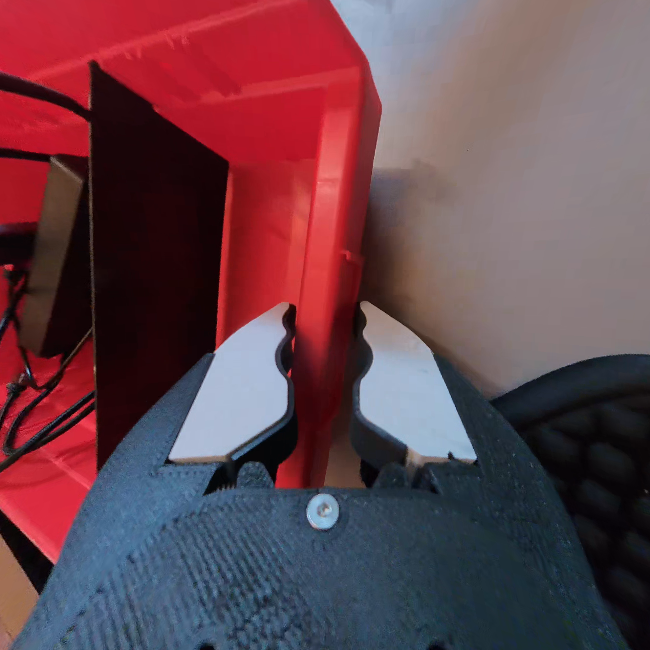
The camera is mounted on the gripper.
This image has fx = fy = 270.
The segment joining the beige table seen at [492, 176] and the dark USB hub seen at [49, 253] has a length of 24.6cm.
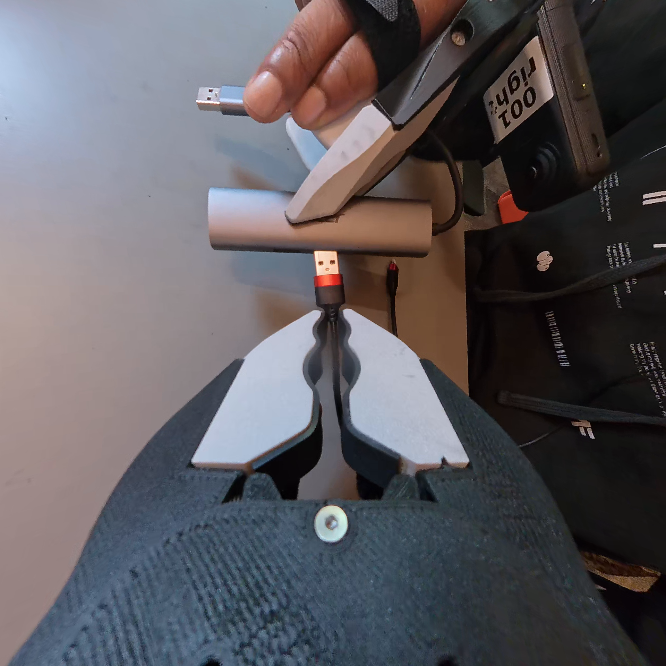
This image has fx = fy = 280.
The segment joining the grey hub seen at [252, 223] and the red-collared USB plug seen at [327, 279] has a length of 4.4cm.
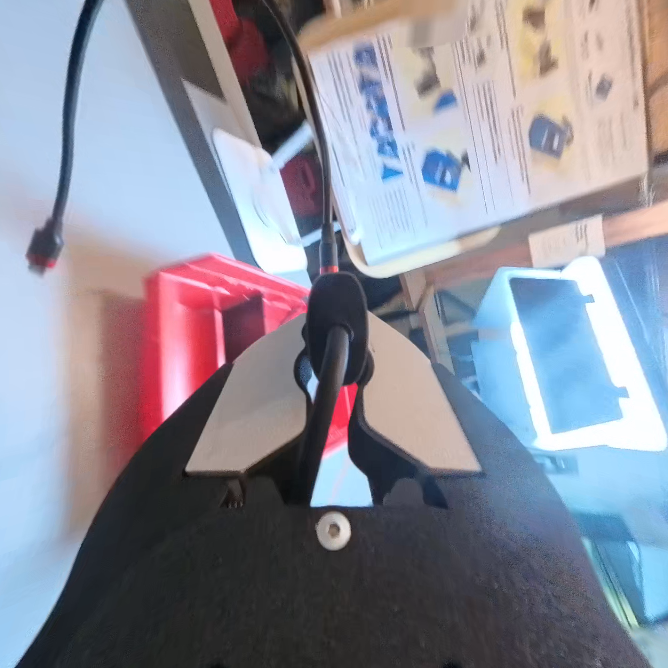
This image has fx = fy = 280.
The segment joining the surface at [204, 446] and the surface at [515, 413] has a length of 60.0cm.
